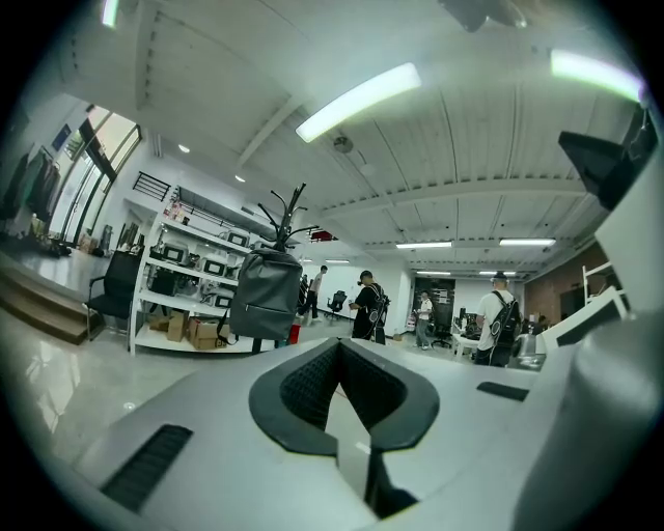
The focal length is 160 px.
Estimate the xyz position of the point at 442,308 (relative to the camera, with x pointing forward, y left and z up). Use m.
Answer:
(4.635, -3.666, -1.479)

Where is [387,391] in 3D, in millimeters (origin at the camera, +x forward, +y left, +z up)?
(58, -24, -58)

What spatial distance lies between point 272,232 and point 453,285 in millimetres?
5631

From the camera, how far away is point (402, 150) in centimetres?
147.7

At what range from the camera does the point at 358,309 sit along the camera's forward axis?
2.022 m

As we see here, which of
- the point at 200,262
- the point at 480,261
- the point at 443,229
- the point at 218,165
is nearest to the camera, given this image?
the point at 200,262

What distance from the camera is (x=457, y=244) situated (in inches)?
119.00

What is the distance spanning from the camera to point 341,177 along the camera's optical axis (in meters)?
2.163

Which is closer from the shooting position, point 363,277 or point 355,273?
point 363,277

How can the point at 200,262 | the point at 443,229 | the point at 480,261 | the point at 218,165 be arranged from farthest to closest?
the point at 480,261 > the point at 443,229 > the point at 218,165 > the point at 200,262

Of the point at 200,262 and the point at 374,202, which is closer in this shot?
the point at 200,262

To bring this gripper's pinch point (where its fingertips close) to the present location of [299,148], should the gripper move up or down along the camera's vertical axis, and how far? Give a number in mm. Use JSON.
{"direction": "up", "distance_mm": 1576}

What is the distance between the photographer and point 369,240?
4190 mm

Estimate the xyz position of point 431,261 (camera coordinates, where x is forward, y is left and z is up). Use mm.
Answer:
(4563, -3079, 114)

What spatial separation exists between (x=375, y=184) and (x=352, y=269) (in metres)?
3.056

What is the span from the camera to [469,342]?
142.0cm

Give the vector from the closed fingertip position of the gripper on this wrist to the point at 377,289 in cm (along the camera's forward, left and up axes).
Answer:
(191.1, -54.9, -27.3)

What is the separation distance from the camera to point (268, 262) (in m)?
0.688

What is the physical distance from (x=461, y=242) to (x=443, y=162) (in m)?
2.304

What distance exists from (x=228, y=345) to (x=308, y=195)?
272.7cm

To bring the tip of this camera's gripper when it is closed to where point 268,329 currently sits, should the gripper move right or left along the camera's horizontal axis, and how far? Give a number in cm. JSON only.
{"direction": "left", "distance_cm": 29.9}

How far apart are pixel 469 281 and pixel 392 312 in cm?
299.3

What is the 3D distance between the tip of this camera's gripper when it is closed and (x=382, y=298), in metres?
1.988

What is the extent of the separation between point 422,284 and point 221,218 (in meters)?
5.839

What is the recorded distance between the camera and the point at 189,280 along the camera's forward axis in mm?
3467

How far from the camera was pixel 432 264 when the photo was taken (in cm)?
453.1

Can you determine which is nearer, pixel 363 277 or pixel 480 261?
pixel 363 277
